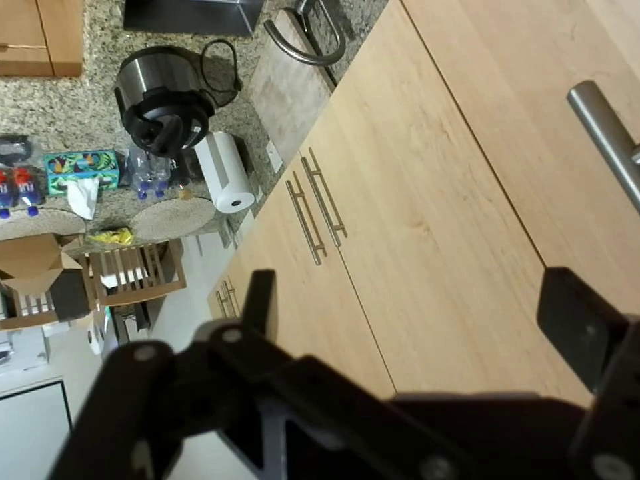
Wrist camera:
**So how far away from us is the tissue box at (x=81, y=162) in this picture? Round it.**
66 inches

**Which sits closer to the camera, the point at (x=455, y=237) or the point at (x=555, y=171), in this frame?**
the point at (x=555, y=171)

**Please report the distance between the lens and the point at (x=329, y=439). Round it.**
3 inches

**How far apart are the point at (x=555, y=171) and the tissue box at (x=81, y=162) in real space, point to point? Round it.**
62 inches

